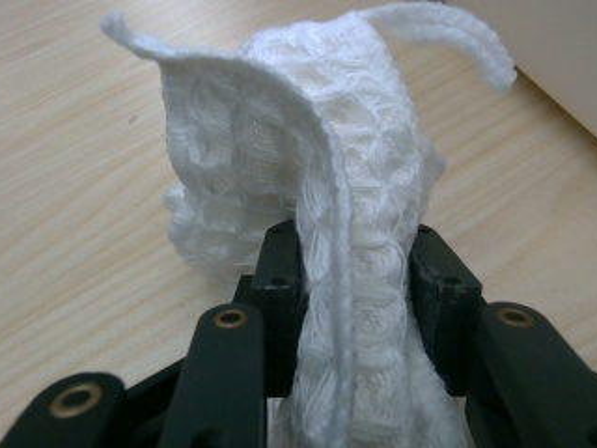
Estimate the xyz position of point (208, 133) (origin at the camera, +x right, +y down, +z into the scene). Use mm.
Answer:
(-20, -20, 90)

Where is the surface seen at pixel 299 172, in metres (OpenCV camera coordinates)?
(0.000, -0.011, 0.089)

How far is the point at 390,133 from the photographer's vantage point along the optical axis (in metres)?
0.087

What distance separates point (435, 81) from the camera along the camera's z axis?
17.0 centimetres

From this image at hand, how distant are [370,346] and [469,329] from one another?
2.0 centimetres

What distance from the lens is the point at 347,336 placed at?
68mm

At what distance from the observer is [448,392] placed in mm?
77

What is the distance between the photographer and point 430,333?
7.9cm

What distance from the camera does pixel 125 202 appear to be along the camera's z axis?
172 mm

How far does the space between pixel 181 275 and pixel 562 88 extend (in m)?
0.160

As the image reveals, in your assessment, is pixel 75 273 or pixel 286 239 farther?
pixel 75 273

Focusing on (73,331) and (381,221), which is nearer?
(381,221)

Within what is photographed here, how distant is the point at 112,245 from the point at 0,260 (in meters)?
0.050

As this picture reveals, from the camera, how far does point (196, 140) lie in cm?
9.2

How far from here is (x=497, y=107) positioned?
15.8 cm

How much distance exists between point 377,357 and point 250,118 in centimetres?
5.4

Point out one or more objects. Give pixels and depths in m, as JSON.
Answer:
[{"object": "white knitted cloth", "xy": [331, 215], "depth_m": 0.079}]
